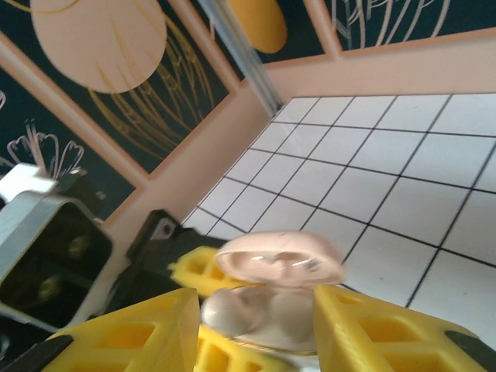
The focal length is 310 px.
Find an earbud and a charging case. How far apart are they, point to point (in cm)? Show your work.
Earbud: at (226, 314), depth ≈ 10.6 cm
Charging case: at (266, 315), depth ≈ 10.9 cm
Offset across the image ≈ 1.4 cm
Depth offset = 10.9 − 10.6 = 0.3 cm
Distance = √(offset across the image² + depth offset²) = √(1.4² + 0.3²) = 1.4 cm
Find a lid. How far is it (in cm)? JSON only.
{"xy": [283, 259], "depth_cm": 11.8}
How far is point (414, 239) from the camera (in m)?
0.405
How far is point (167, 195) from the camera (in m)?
0.773
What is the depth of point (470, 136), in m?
0.463
